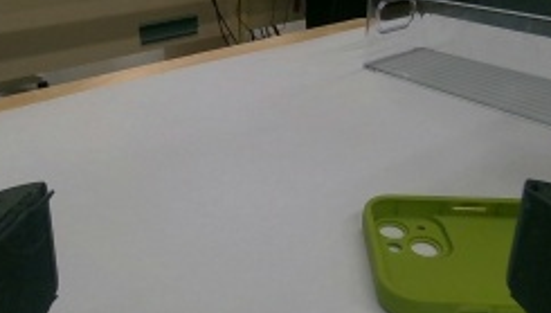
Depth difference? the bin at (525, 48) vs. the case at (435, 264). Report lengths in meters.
0.138
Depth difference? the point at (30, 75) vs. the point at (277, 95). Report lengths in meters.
0.949
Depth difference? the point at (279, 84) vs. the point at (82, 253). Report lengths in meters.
0.212
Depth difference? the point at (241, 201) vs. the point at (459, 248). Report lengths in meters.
0.037
